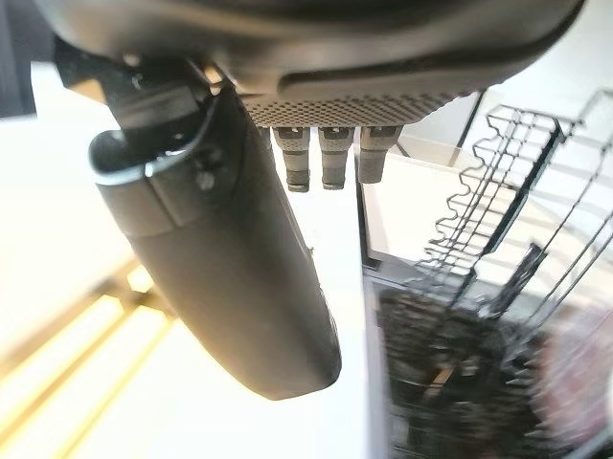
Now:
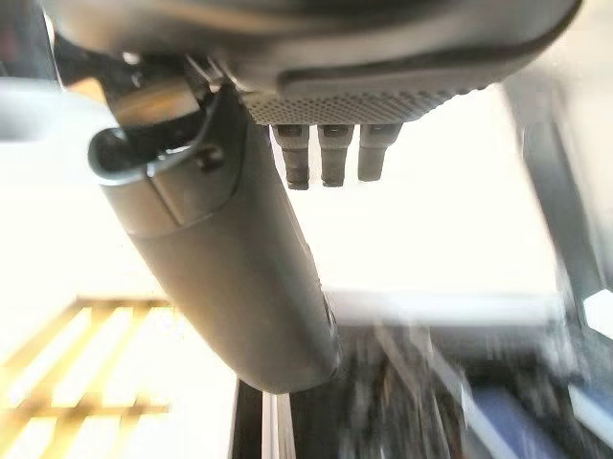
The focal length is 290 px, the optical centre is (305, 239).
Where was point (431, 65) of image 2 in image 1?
on the gripper
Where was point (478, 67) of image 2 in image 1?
on the gripper
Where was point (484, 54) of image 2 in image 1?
on the gripper
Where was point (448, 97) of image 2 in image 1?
on the gripper
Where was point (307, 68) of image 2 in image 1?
on the gripper
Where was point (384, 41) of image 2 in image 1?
on the gripper
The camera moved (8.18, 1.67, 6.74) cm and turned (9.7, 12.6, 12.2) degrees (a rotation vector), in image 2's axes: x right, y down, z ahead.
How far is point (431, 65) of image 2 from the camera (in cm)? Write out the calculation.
Same point in image 1: it moves with the camera, so can't triangulate
Depth ≈ 5.2 cm
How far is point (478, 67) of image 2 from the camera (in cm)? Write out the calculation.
Same point in image 1: it moves with the camera, so can't triangulate
Depth ≈ 5.4 cm
